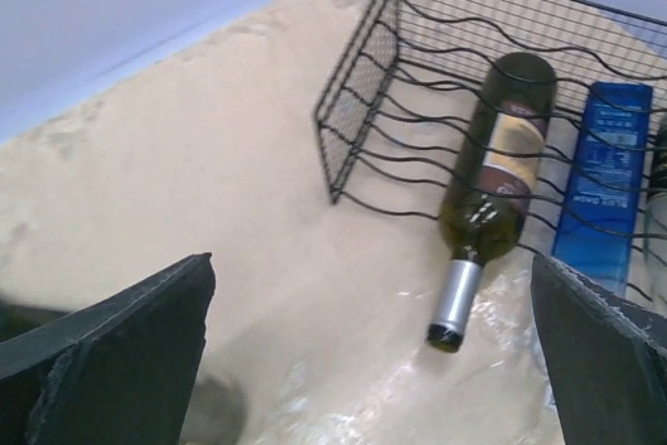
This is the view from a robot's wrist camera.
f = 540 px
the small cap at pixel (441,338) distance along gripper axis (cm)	10.0
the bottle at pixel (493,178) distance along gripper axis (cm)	21.8
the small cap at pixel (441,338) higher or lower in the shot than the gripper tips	lower
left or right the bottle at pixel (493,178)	right
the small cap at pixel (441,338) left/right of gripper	right
